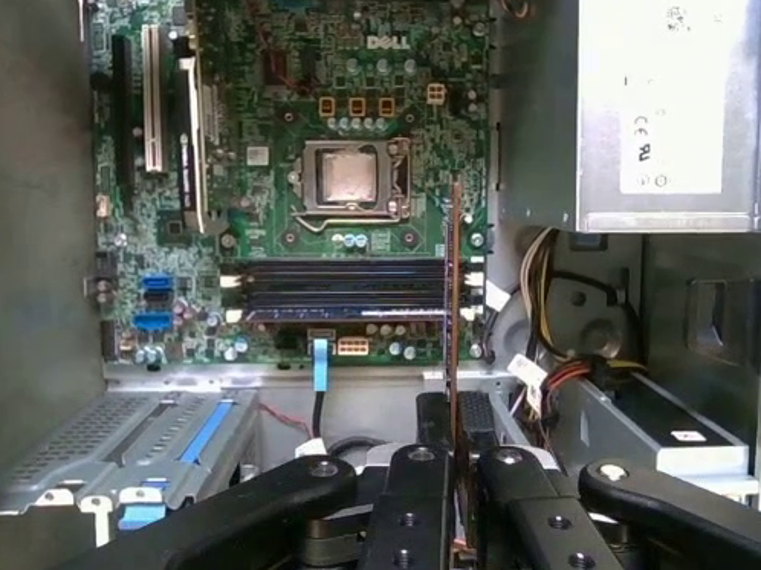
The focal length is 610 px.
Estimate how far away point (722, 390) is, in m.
0.286
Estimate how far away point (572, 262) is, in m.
0.402
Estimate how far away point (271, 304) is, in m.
0.376
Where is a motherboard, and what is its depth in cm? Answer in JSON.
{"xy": [286, 141], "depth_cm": 37.7}
